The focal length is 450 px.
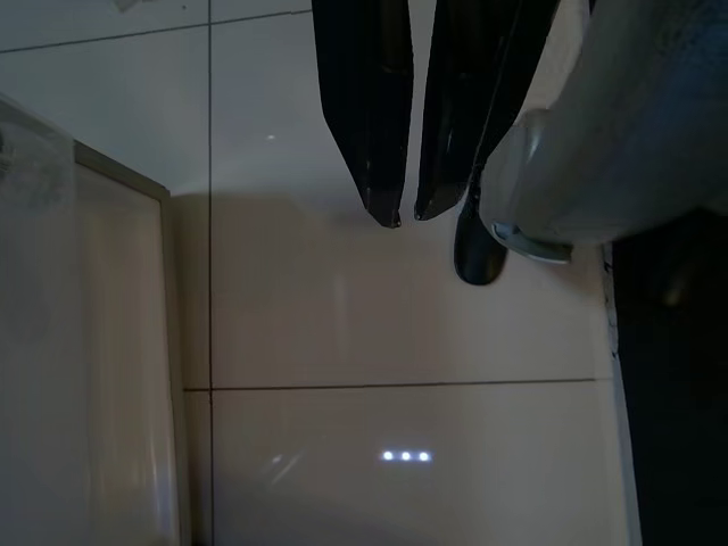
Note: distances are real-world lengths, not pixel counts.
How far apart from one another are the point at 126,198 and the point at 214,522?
0.44m

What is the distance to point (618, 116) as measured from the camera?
0.525 ft

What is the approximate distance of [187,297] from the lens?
24.97 inches

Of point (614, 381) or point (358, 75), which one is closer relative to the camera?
point (358, 75)

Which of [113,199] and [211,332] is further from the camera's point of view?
[211,332]

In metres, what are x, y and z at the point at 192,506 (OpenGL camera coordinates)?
(-0.235, -0.310, -0.613)

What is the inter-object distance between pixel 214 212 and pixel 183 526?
1.381 ft

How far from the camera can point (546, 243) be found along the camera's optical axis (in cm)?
29.6

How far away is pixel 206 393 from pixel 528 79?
63.8 centimetres

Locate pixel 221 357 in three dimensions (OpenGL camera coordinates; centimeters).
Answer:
(-20.0, -10.7, -62.8)

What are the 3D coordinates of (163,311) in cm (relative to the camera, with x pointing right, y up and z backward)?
(-25.6, -3.8, -57.3)

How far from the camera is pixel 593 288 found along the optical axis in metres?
0.59

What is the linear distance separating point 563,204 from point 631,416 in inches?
18.88

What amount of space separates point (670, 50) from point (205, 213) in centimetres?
60.2

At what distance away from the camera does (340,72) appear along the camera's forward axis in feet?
0.22

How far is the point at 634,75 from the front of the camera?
0.478ft

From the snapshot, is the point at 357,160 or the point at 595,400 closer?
the point at 357,160

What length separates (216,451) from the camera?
62.1 centimetres

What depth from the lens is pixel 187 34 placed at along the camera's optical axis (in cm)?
65.8

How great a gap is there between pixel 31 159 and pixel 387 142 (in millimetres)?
340

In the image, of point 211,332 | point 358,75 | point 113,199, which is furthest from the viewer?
point 211,332

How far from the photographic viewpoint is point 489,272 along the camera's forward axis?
0.60 meters

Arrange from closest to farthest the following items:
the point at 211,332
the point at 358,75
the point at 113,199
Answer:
the point at 358,75
the point at 113,199
the point at 211,332
